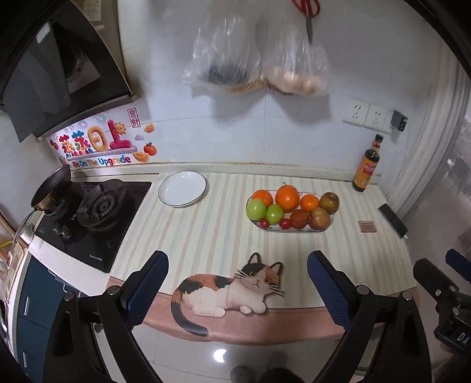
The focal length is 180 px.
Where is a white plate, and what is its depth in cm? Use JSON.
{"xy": [184, 188], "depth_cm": 63.8}
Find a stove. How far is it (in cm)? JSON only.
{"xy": [87, 225], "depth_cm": 48.7}
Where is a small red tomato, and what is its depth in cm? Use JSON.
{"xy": [285, 224], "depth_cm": 48.5}
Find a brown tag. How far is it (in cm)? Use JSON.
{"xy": [367, 226], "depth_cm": 49.7}
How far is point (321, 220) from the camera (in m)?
0.46
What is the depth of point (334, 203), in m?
0.48
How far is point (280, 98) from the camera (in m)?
0.47
